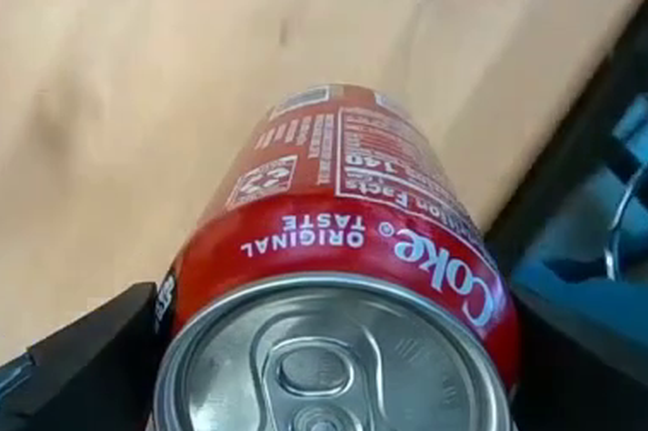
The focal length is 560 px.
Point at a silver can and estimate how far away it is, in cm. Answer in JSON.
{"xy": [332, 411], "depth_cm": 8.4}
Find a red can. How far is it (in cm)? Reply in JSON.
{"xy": [337, 202], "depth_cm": 8.4}
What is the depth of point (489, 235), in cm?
30.3
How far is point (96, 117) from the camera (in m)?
0.282
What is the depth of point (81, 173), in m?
0.288
